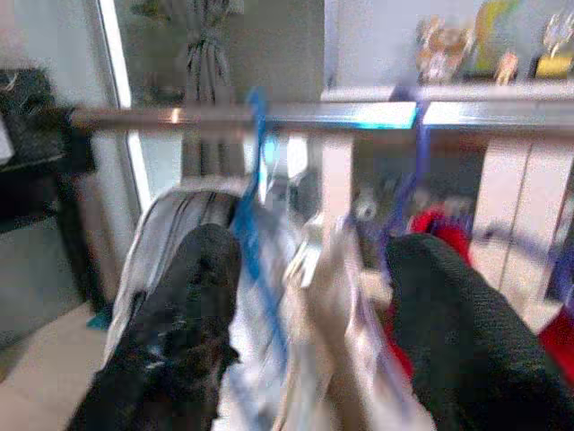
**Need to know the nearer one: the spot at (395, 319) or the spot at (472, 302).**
spot at (472, 302)

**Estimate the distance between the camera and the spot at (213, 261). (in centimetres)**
7.8

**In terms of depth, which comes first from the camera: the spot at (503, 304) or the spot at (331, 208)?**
spot at (503, 304)

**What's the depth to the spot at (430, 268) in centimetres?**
7.9

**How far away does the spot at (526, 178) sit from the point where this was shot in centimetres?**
70.6

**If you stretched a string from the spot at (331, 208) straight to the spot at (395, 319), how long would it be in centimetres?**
80.1

